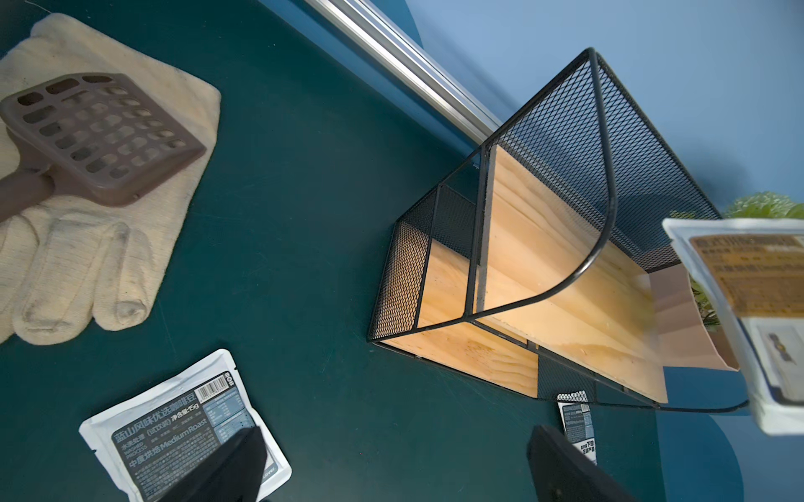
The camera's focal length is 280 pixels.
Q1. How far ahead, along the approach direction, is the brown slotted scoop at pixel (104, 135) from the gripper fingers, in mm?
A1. approx. 177 mm

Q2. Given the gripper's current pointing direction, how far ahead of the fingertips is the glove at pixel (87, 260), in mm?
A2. approx. 128 mm

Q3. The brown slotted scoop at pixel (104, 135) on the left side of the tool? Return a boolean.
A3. true

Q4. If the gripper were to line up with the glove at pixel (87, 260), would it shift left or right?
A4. left

